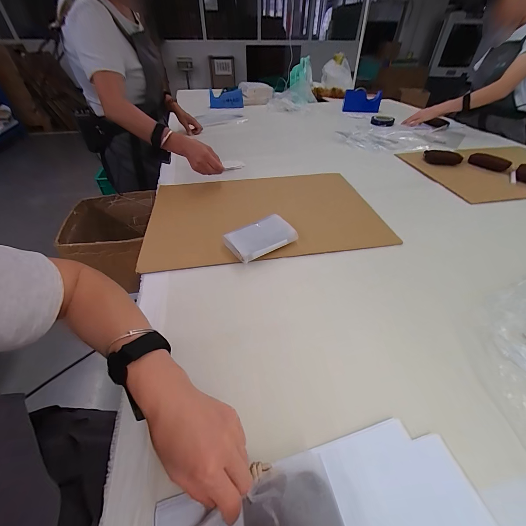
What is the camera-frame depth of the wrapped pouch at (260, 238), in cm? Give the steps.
Edges: (230, 250), (291, 225)
Physical size across the line of sight ≈ 14.6 cm
Size in pixels = √((291 - 230)² + (250 - 225)²) = 66 px
Focal length ≈ 250 px
Depth = focal length × physical size / size in pixels = 250 × 14.6 / 66 = 55.3 cm
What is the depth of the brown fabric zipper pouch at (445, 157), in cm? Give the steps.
Edges: (423, 156), (463, 159)
Physical size across the line of sight ≈ 14.0 cm
Size in pixels = √((463 - 423)² + (159 - 156)²) = 40 px
Depth = focal length × physical size / size in pixels = 250 × 14.0 / 40 = 87.5 cm
